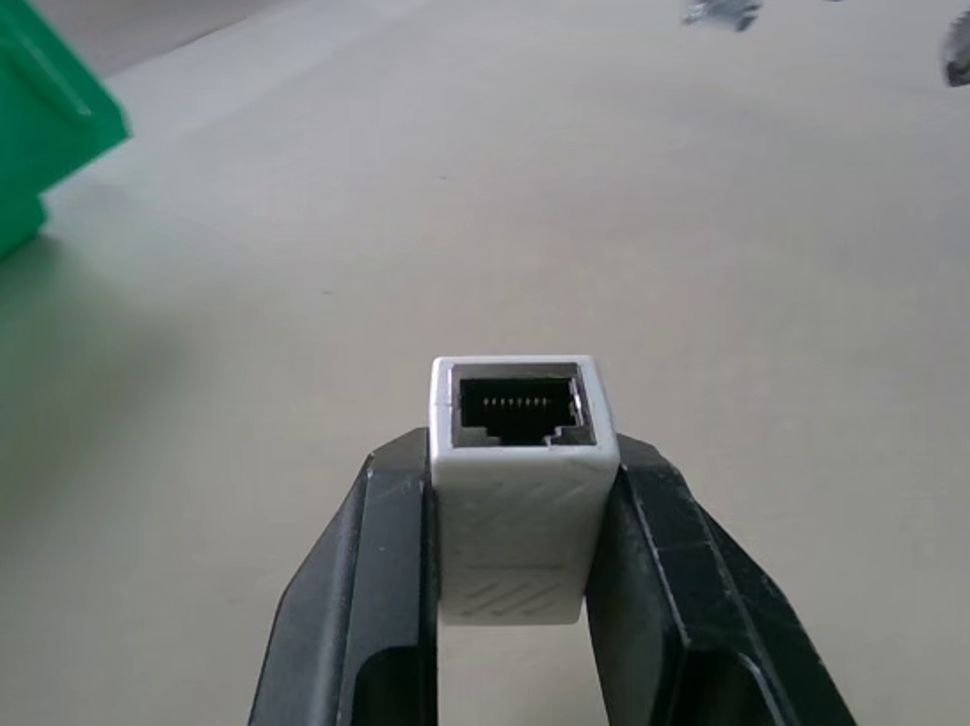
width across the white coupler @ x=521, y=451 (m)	0.019
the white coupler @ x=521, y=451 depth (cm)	7.6
